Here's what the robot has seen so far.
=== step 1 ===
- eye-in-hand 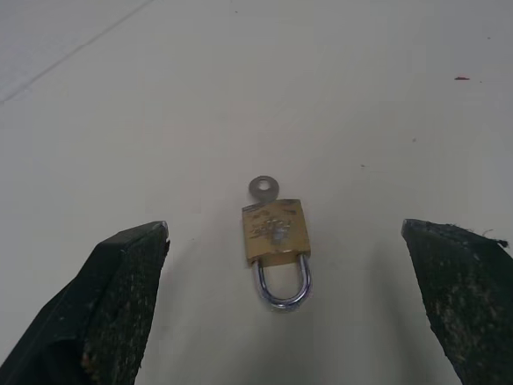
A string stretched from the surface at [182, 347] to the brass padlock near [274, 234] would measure 5 cm.
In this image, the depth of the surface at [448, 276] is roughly 8 cm.
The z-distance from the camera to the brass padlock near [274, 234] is 13 cm.
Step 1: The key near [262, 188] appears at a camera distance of 15 cm.
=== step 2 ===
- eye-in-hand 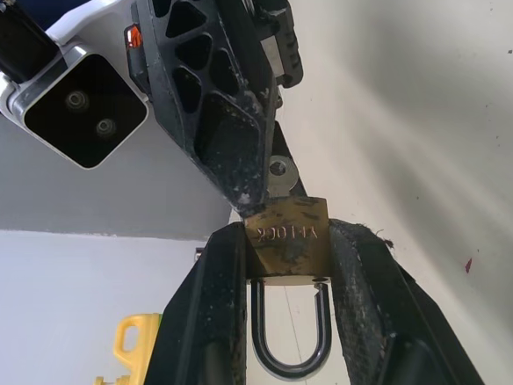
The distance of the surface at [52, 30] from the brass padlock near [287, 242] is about 12 cm.
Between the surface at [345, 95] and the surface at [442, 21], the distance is 11 cm.
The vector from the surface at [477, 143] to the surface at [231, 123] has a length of 13 cm.
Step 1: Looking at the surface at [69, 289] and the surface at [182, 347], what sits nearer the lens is the surface at [69, 289].
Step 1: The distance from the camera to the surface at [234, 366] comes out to 11 cm.
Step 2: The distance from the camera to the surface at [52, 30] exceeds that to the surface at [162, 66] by 3 cm.
